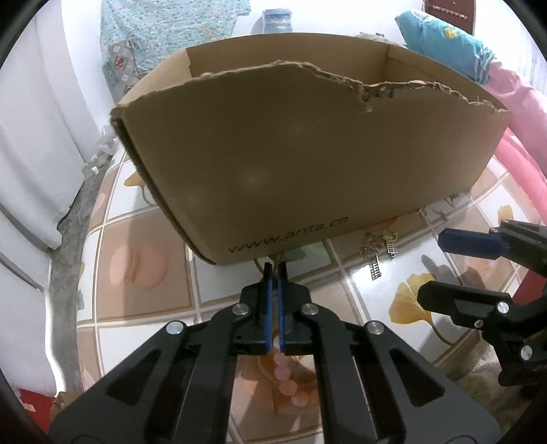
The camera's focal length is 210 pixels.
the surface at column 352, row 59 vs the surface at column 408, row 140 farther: the surface at column 352, row 59
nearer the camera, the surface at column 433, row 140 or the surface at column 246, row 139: the surface at column 246, row 139
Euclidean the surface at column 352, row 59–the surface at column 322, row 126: 11 in
